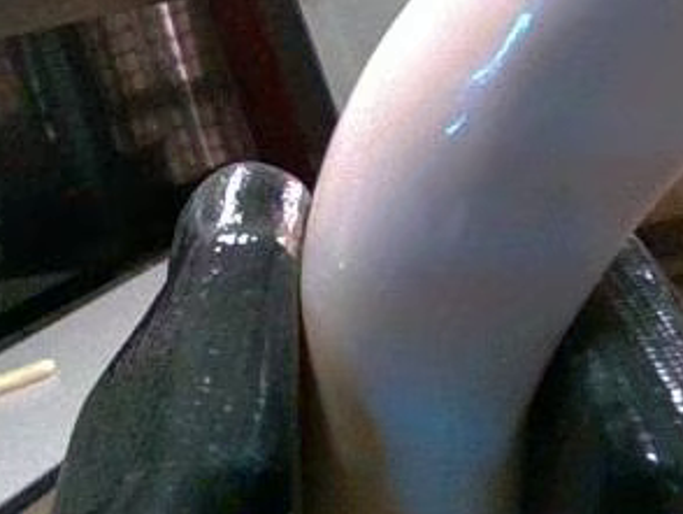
Input: i need the depth for pixel x=479, y=480
(A) 12 centimeters
(B) 7 centimeters
Output: B
Input: Would you say pixel x=386, y=329 sits under 9 centimeters away from the camera?
(A) Yes
(B) No
Output: A
Input: Say the depth of pixel x=307, y=366.
(A) 4 centimeters
(B) 13 centimeters
(C) 7 centimeters
Output: C
